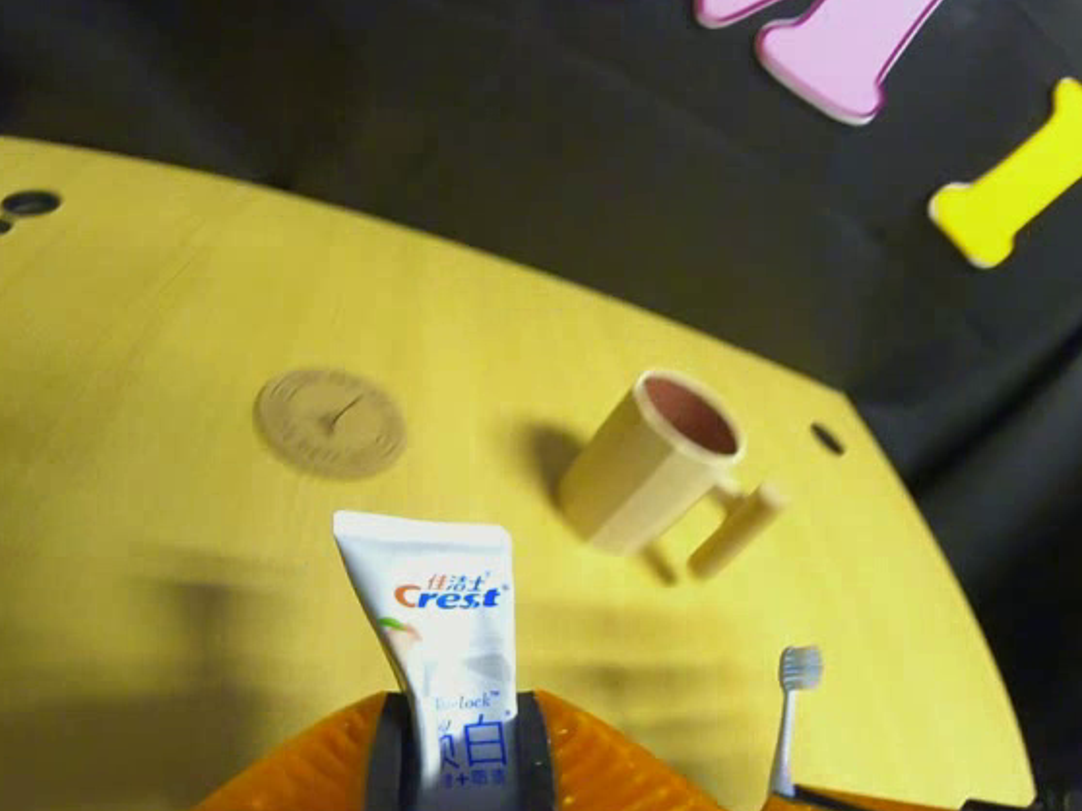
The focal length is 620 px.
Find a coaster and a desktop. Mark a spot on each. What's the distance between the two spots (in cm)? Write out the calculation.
Coaster: pixel (332, 423), depth ≈ 36.9 cm
Desktop: pixel (2, 534), depth ≈ 22.4 cm
Gap in the image plane ≈ 14.5 cm
Depth gap = 36.9 - 22.4 = 14.5 cm
Distance = √(gap in the image plane² + depth gap²) = √(14.5² + 14.5²) = 20.5 cm
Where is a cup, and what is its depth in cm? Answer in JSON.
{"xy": [658, 462], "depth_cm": 32.6}
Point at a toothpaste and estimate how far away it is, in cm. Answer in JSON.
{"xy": [454, 701], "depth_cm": 12.3}
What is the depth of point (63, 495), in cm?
25.4
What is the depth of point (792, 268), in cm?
58.7
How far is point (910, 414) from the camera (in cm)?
80.0
